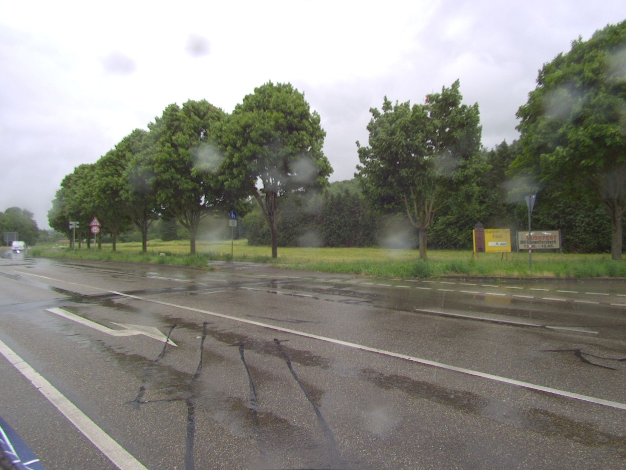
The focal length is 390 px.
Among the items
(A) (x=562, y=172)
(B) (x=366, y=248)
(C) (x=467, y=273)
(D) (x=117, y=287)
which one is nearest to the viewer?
(D) (x=117, y=287)

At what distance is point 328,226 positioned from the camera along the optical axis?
202 ft

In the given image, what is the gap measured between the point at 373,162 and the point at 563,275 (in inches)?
422

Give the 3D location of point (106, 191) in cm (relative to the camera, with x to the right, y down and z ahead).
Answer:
(-1860, -382, 3500)

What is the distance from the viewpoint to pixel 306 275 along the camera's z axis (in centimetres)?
1766

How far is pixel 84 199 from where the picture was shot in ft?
138

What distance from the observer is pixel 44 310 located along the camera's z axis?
27.1ft

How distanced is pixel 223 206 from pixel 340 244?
31561 millimetres

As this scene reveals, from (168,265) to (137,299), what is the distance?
43.2 feet

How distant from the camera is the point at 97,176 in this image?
139 ft

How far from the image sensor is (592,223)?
36.4 m

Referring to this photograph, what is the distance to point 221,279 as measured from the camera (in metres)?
15.2

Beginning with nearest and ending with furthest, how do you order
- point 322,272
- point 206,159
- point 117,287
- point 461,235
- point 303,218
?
point 117,287 < point 322,272 < point 206,159 < point 461,235 < point 303,218

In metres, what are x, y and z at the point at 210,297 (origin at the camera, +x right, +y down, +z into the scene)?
(-2.63, 1.55, 10.01)

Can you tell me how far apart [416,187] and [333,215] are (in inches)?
1587

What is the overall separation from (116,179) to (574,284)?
115ft

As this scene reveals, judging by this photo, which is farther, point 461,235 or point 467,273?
point 461,235

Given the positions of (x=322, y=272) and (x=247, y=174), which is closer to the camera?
(x=322, y=272)

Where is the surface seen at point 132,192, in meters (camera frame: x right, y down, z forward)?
(-14.23, -3.22, 30.64)

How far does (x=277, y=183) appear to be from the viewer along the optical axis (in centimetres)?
2460

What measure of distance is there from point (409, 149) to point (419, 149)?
493 mm

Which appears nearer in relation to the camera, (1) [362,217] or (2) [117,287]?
(2) [117,287]

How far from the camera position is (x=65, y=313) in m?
7.83
